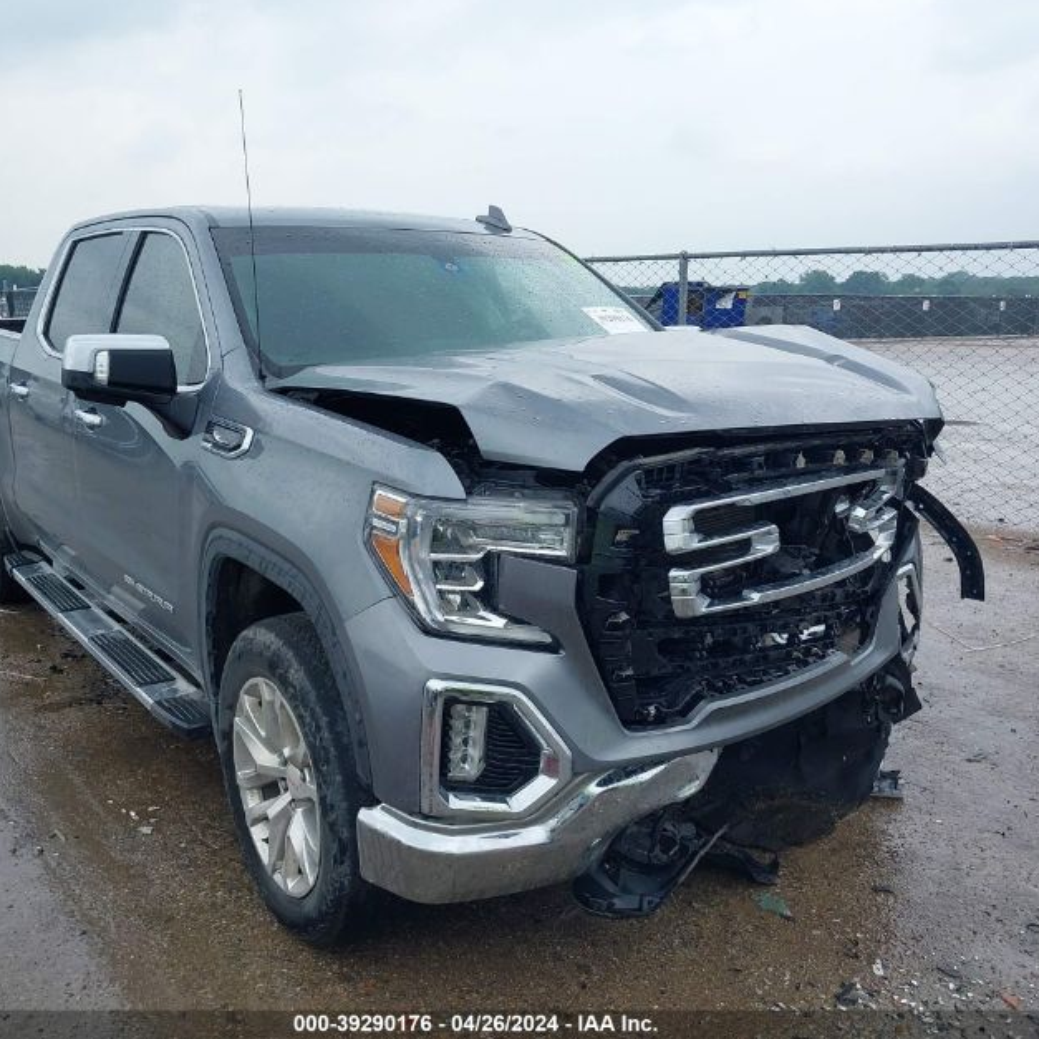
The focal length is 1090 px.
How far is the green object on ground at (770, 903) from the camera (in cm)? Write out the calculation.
Endpoints: (753, 894), (792, 913)
Real size ~ 12.4 cm
Apparent size = sqrt((792 - 753)**2 + (913 - 894)**2) = 43 px
Depth = focal length * real size / apparent size = 1090 * 12.4 / 43 = 314.3 cm
